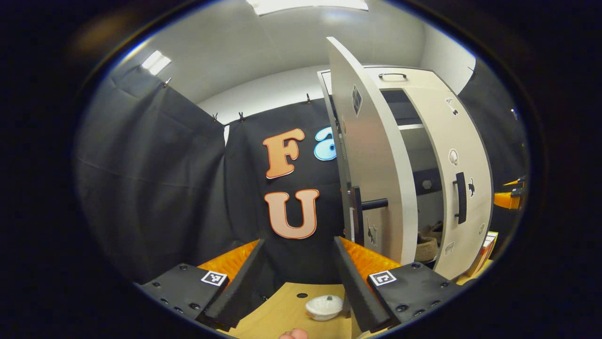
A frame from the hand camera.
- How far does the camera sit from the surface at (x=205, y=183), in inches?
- around 28.8 inches
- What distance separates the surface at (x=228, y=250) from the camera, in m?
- around 0.716 metres
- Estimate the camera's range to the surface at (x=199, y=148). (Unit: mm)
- around 741 millimetres
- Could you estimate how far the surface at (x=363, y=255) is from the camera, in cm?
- around 9.9 centimetres
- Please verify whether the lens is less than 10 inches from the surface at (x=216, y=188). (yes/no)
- no
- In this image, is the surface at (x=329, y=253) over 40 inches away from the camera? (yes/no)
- no
